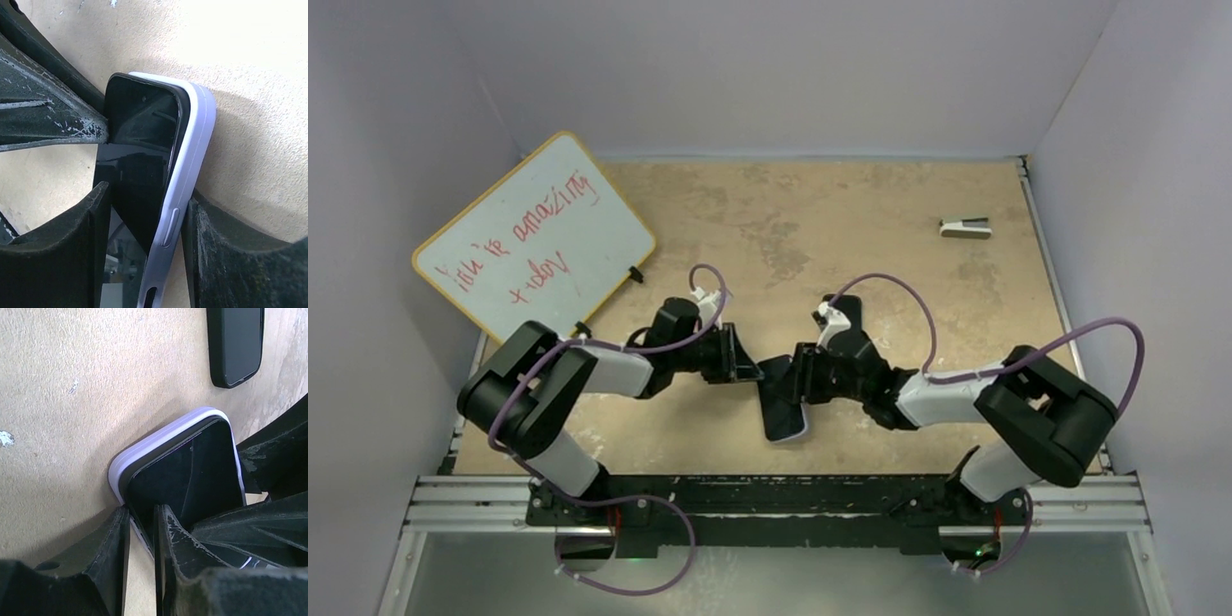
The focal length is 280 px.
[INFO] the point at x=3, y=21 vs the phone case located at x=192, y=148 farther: the point at x=3, y=21
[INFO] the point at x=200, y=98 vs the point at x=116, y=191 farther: the point at x=116, y=191
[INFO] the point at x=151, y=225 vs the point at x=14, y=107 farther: the point at x=14, y=107
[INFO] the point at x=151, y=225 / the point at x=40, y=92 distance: 8.3 cm
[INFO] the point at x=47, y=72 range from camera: 13.7 cm
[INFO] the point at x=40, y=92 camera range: 13.5 cm
